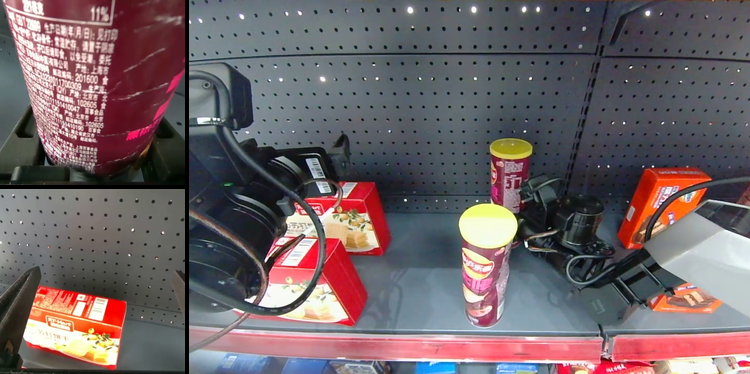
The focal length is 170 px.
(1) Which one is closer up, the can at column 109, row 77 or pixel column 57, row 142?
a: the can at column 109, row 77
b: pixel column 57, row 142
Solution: a
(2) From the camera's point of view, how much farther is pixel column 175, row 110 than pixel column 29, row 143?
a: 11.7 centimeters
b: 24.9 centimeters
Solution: a
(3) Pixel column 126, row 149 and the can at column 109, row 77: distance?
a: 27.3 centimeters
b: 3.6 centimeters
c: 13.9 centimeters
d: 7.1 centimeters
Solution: b
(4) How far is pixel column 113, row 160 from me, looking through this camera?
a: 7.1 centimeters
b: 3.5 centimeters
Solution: a
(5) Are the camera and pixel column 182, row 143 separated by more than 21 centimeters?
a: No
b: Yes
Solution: a
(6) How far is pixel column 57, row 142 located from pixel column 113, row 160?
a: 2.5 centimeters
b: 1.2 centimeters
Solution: a
